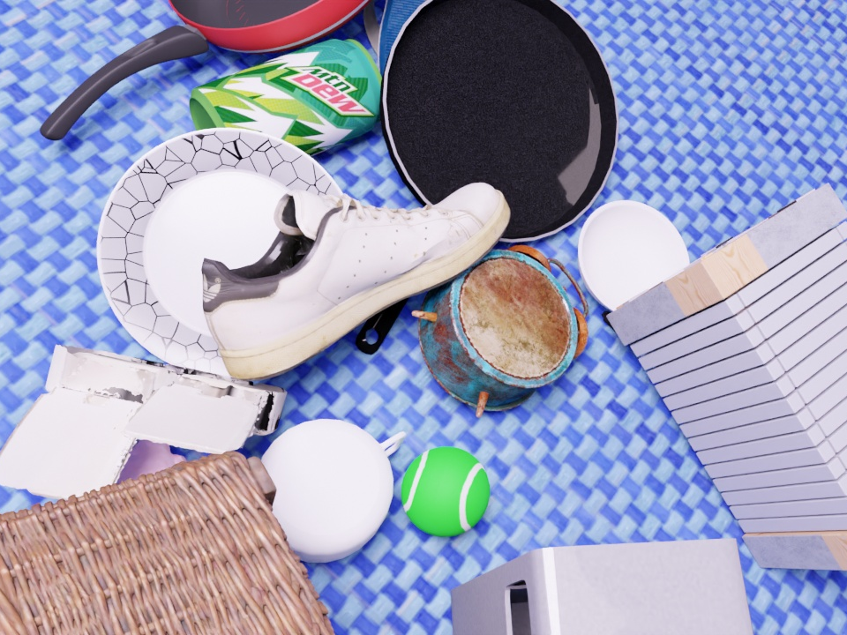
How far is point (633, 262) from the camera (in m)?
0.707
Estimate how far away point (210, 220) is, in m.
0.613
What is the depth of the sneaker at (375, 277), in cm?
58.2
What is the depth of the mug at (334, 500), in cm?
57.5
